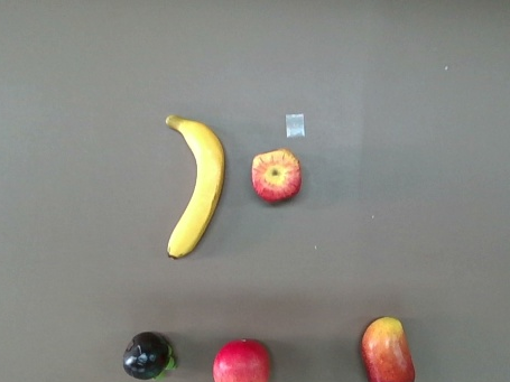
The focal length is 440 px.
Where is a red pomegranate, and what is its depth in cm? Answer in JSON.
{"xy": [240, 367], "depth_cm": 55.0}
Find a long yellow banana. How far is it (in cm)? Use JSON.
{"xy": [205, 146], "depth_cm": 56.3}
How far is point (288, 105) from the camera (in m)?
0.58
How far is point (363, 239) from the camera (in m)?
0.60
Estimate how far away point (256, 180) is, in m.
0.55
